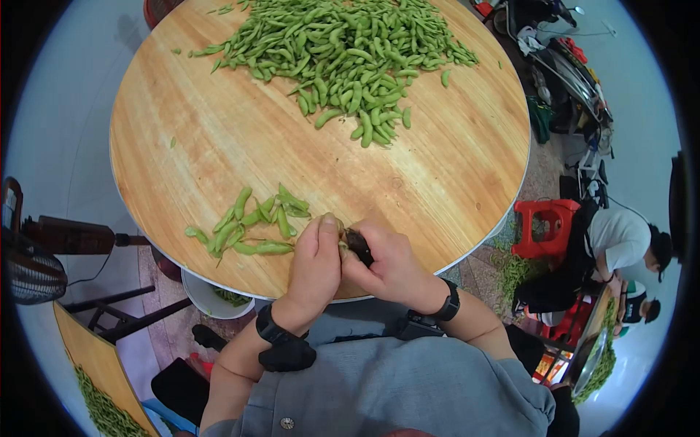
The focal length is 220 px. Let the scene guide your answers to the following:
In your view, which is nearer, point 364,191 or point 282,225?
point 282,225

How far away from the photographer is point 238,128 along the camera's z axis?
0.32m

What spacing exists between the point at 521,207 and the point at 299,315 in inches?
61.83

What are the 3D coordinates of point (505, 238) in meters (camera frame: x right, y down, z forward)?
(1.053, 0.191, 1.202)

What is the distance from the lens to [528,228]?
1.09 metres

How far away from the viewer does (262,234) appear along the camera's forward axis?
301mm

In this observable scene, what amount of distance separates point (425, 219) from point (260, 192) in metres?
0.25

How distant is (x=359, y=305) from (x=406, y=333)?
0.10m

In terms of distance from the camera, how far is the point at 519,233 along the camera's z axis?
121.7 centimetres

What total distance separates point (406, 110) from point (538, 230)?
64.50 inches

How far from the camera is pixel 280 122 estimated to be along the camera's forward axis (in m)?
0.33

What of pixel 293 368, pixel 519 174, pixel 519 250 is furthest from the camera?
pixel 519 250

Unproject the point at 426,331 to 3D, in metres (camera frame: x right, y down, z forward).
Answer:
(0.111, 0.169, 0.261)

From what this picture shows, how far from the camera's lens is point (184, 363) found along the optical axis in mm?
671

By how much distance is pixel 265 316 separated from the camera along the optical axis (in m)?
0.23

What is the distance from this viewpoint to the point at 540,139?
4.385 feet

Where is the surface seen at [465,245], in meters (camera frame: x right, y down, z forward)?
(0.204, 0.061, 0.341)

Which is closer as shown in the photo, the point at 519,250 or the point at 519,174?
the point at 519,174

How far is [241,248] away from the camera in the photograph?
0.29 m

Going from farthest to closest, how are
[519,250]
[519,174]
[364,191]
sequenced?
[519,250] > [519,174] > [364,191]

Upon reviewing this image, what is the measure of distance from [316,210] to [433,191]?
18.9 cm

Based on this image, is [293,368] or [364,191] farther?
[364,191]

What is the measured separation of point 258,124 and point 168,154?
0.587ft
